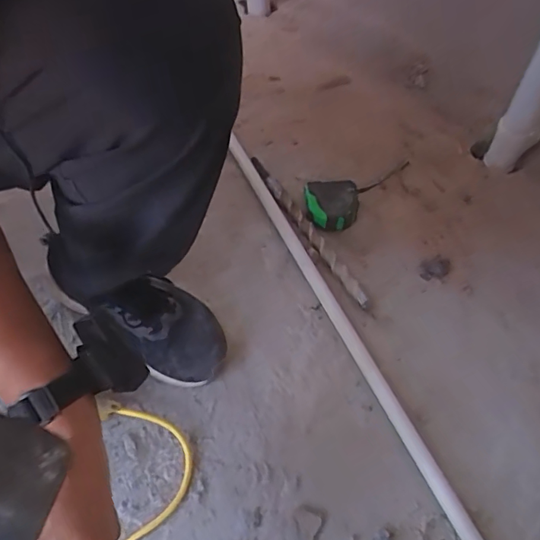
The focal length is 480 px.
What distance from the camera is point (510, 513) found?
537mm

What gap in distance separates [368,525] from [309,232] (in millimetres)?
400

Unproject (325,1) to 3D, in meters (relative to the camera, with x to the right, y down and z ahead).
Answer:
(0.119, -0.575, 1.021)

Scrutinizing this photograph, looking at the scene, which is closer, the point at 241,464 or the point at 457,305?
the point at 241,464

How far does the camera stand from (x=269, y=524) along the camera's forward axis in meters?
0.535

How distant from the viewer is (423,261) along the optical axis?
708mm

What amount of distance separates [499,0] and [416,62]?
163 mm

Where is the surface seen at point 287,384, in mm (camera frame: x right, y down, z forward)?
(23, 150, 623)

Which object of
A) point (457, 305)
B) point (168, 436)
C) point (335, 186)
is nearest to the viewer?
point (168, 436)

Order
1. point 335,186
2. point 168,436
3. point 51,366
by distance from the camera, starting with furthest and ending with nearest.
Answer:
point 335,186 > point 168,436 > point 51,366

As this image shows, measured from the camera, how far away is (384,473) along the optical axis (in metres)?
0.564

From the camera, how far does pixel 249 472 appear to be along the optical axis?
56.4 cm

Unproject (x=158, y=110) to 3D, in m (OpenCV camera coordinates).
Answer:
(-0.065, -0.093, 0.277)

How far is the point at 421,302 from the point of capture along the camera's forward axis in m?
0.672

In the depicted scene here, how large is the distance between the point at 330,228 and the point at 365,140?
0.268 meters

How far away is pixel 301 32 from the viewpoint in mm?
1063

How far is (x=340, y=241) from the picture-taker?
0.726 metres

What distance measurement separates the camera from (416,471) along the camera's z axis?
0.557 m

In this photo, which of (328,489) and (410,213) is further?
(410,213)

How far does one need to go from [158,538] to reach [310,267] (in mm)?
394

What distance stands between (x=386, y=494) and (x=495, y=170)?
563 millimetres

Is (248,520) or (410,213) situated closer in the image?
(248,520)

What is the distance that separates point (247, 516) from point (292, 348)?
214 millimetres
